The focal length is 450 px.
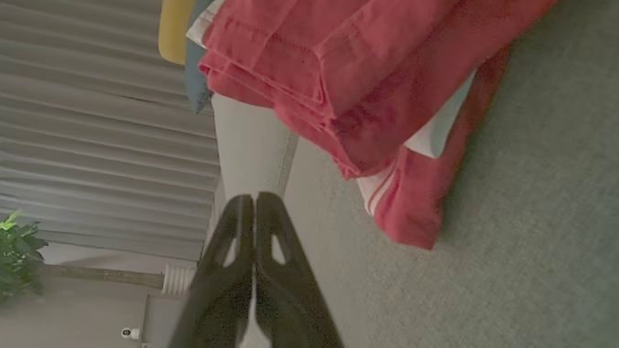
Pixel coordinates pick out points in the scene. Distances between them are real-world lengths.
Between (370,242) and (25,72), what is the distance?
4.062 meters

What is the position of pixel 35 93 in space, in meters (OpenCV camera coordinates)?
(-2.302, -0.683, 3.515)

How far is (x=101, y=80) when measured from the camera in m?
3.595

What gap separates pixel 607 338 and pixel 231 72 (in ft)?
0.555

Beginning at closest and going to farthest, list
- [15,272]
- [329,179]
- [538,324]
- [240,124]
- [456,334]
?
[538,324] < [456,334] < [329,179] < [240,124] < [15,272]

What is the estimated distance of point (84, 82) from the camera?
11.708ft

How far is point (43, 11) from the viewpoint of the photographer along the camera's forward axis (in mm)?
3299

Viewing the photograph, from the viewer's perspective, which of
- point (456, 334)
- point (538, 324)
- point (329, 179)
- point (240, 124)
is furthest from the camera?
point (240, 124)

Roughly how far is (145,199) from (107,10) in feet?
5.555

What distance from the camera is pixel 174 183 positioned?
13.427 ft

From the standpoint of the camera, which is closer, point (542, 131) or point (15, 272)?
point (542, 131)

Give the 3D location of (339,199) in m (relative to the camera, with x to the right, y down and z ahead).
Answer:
(0.019, 0.017, 0.304)

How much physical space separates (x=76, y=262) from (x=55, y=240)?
0.493m

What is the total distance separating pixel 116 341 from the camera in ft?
10.363

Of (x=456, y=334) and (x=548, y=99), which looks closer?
(x=548, y=99)

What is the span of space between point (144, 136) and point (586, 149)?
13.230 ft

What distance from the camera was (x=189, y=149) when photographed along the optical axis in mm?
3997

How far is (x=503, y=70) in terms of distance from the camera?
0.182 m

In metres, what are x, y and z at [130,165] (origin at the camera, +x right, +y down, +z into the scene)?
(-1.628, -0.079, 3.925)

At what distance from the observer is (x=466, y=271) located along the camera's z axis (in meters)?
0.188

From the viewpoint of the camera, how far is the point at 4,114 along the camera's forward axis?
138.66 inches

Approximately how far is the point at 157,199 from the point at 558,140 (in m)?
4.256
